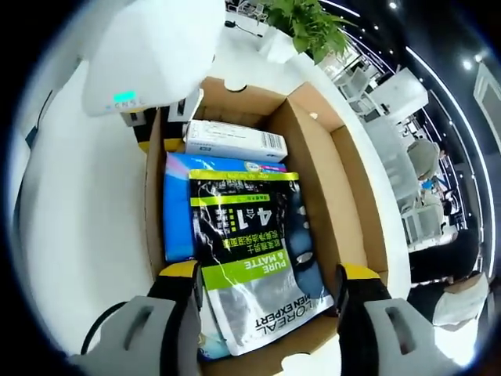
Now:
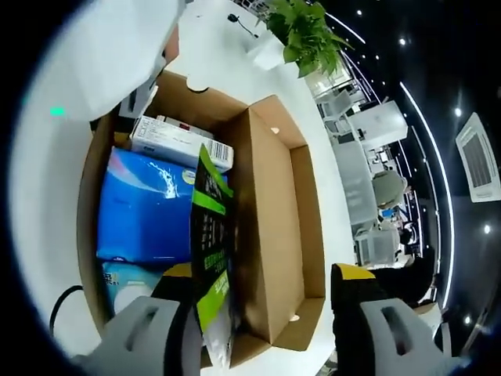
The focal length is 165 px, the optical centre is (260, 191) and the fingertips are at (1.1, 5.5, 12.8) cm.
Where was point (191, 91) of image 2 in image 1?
[230, 91]
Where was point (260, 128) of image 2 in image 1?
[303, 115]
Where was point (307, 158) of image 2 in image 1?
[348, 138]
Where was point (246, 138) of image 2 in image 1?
[293, 126]
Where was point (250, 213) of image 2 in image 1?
[315, 194]
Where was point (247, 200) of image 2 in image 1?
[311, 184]
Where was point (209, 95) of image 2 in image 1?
[249, 92]
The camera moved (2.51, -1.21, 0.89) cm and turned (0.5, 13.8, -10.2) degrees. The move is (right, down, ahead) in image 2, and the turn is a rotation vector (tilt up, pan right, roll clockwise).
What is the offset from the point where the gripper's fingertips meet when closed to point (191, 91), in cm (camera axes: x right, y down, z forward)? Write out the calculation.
In image 1: (230, 91)
Lens distortion: too large to triangulate
Estimated depth ≈ 15.0 cm
Right of the camera ≈ -7.9 cm
Down from the camera ≈ -11.4 cm
From the fingertips = (right, down, depth) - fingertips = (-7.9, -11.4, 15.0) - (1.1, 5.5, 12.8) = (-9.0, -16.9, 2.2) cm
Between the fingers? no
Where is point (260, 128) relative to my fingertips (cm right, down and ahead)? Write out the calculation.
In image 1: (303, 115)
Lens distortion: too large to triangulate
Estimated depth ≈ 20.9 cm
Right of the camera ≈ -0.1 cm
Down from the camera ≈ -8.3 cm
From the fingertips = (right, down, depth) - fingertips = (-0.1, -8.3, 20.9) - (1.1, 5.5, 12.8) = (-1.2, -13.8, 8.1) cm
Between the fingers? no
